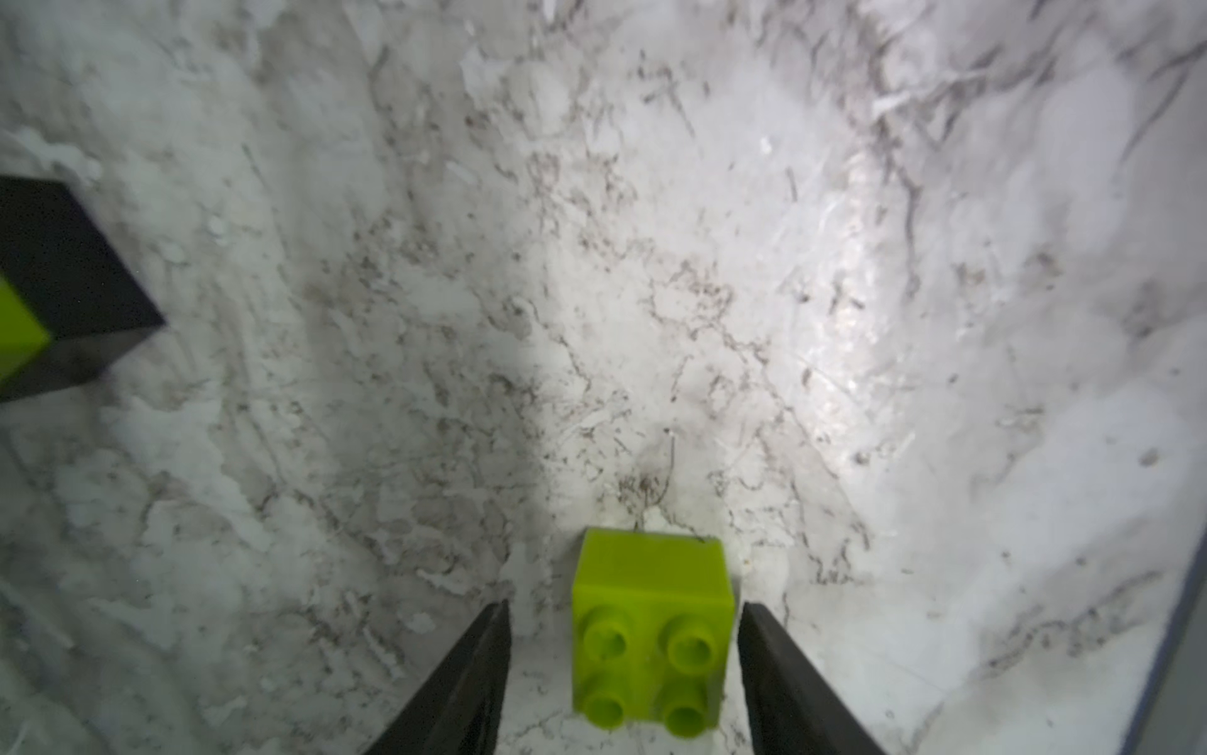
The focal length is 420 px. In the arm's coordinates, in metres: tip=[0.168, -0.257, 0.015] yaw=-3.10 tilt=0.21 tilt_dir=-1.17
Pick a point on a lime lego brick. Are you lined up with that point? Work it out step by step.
Lime lego brick: pixel (651, 611)
Spot straight below the gripper: (617, 624)
Error right in the image: about 0.008 m
Error up in the image: about 0.013 m
Image right, in the arm's axes = (cos(yaw), sin(yaw)) = (cos(-3.10), sin(-3.10)) = (-0.999, -0.042)
Image up, in the arm's axes = (-sin(yaw), cos(yaw)) = (0.042, -0.999)
Move = error right * image right + error up * image up = 0.008 * (-0.999, -0.042) + 0.013 * (0.042, -0.999) = (-0.007, -0.013) m
New position = tip + move = (0.168, -0.257) + (-0.007, -0.013) = (0.161, -0.270) m
Length of the move = sqrt((-0.007)^2 + (-0.013)^2) = 0.015 m
Lined up (within 0.02 m)? 0.015 < 0.02, so yes
